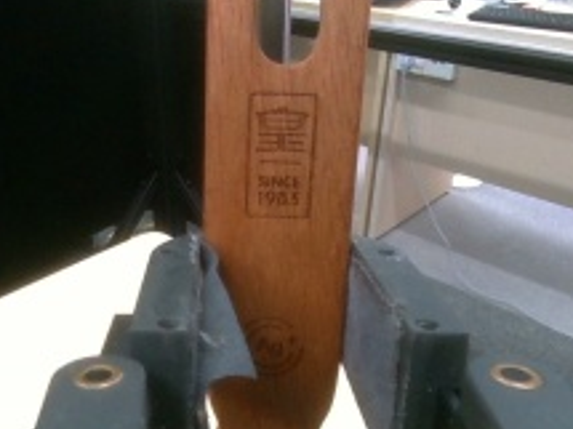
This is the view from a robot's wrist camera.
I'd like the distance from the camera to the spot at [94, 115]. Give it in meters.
1.355

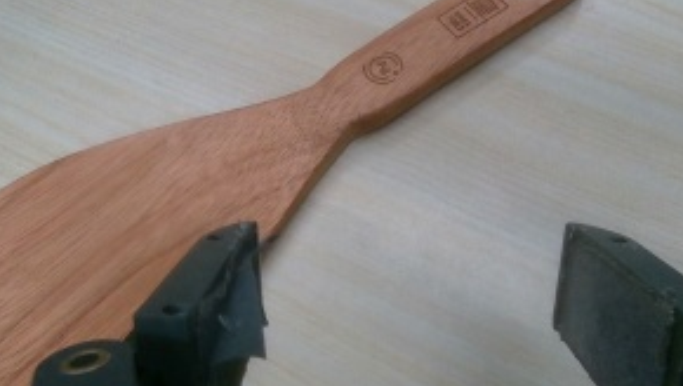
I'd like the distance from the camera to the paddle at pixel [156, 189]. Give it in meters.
0.157

